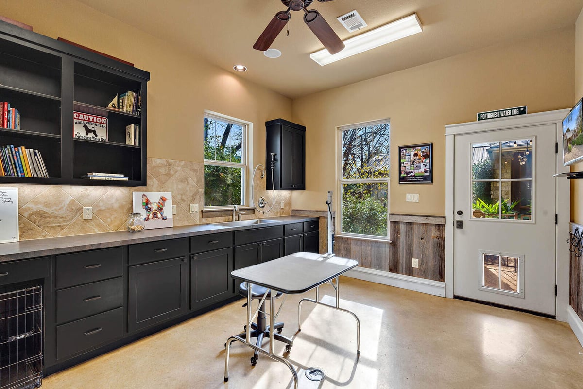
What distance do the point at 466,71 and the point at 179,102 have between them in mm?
3540

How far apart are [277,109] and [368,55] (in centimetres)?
182

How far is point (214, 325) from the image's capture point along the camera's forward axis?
8.95 ft

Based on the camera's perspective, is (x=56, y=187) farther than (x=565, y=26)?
No

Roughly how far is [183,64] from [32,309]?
283cm

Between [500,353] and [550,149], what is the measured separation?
7.04 feet

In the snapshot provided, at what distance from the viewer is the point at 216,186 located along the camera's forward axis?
389 cm

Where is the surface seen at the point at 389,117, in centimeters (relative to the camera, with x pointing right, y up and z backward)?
(142, 112, -400)

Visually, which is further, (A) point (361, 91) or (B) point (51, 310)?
(A) point (361, 91)

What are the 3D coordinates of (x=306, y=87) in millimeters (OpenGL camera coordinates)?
(243, 1754, -4512)

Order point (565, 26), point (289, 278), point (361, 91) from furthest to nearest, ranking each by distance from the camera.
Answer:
point (361, 91)
point (565, 26)
point (289, 278)

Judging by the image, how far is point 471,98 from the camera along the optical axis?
338 centimetres

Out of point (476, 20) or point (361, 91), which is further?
point (361, 91)

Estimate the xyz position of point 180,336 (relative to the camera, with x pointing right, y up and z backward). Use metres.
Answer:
(-1.01, -1.29, -2.51)

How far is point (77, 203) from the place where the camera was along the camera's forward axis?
8.31ft

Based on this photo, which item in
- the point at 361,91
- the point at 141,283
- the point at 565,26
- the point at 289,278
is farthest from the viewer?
the point at 361,91

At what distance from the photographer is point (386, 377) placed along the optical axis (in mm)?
1960

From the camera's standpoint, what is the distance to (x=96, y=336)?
7.02 feet

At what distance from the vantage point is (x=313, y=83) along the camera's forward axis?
4344 mm

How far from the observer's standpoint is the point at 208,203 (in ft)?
12.4

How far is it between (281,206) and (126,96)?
2.82 m

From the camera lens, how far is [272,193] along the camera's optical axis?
4.63 meters

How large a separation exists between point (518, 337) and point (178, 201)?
12.2 ft
